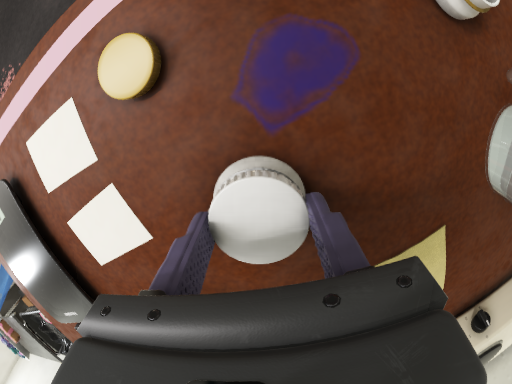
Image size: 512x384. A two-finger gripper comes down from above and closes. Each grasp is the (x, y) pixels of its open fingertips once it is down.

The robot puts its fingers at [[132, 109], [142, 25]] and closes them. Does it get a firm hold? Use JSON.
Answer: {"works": true}

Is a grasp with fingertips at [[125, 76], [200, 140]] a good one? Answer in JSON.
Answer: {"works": false, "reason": "finger_hits_object"}

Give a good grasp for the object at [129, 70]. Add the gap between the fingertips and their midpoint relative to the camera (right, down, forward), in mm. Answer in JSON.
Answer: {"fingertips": [[122, 113], [143, 20]], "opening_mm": 70, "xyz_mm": [-88, -88, 134]}

